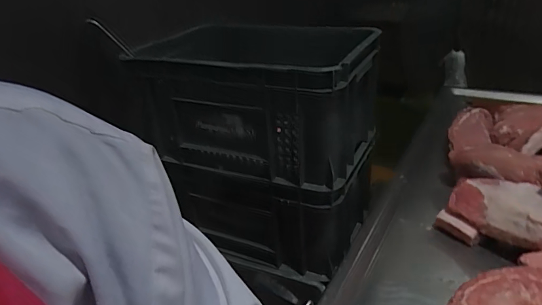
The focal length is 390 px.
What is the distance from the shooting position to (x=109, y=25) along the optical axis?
835 mm

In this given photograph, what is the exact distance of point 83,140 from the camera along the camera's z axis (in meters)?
0.245

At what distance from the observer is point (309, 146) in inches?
31.79

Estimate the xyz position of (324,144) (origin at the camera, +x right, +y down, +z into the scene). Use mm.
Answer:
(108, -17, 793)

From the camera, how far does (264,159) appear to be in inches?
31.46

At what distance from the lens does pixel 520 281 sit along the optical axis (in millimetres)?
693

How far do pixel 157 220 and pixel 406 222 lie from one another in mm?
790

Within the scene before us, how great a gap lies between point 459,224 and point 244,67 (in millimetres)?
593

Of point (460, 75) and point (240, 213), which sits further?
point (460, 75)

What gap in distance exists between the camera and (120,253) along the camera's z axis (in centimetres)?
24.7

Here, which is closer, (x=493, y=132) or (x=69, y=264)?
(x=69, y=264)

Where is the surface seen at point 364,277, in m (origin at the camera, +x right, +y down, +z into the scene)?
(0.186, 0.248, 0.778)

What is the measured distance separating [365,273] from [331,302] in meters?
0.110

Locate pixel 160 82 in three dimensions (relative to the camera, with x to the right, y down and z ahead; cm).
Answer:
(-23.4, -14.7, 82.4)

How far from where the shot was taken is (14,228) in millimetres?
205

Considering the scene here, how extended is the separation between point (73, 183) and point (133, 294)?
80mm

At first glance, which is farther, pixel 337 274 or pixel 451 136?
pixel 451 136

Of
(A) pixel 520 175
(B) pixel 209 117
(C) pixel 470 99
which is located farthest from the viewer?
(C) pixel 470 99

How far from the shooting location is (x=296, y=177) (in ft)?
2.579

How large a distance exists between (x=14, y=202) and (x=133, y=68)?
0.691 metres

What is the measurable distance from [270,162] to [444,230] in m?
0.442

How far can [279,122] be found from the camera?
72.2 centimetres

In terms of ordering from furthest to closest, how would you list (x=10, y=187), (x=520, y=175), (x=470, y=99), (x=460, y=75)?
(x=460, y=75) > (x=470, y=99) > (x=520, y=175) > (x=10, y=187)
